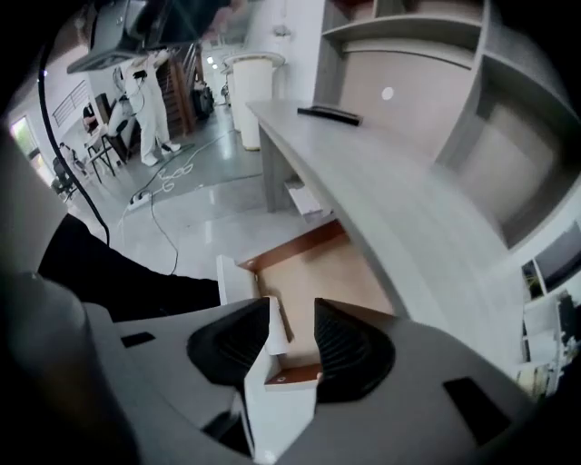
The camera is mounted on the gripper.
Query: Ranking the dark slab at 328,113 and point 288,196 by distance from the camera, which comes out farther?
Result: Point 288,196.
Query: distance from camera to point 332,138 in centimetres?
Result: Roughly 16.5 cm.
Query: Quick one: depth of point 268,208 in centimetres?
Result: Roughly 103.6 cm.
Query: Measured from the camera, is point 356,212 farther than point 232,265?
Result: No.
